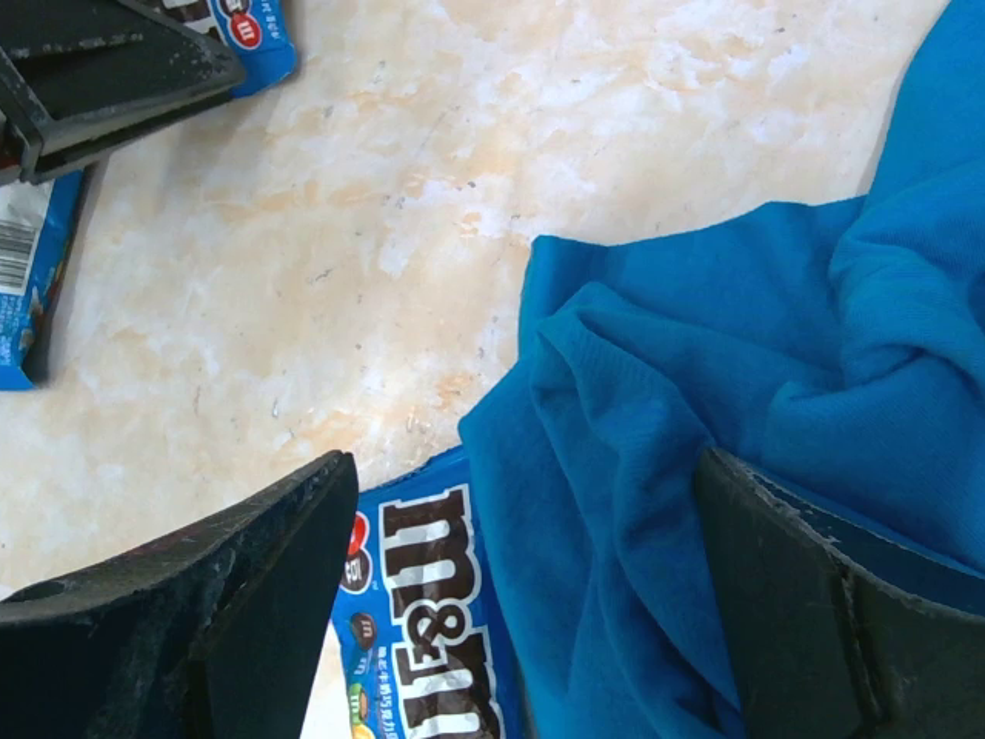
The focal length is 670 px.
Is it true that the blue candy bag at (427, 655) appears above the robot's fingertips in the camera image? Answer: no
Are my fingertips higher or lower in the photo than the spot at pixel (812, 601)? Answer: higher
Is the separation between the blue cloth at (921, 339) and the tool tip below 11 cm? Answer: yes
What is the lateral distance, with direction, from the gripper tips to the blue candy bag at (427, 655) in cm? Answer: left by 2.9
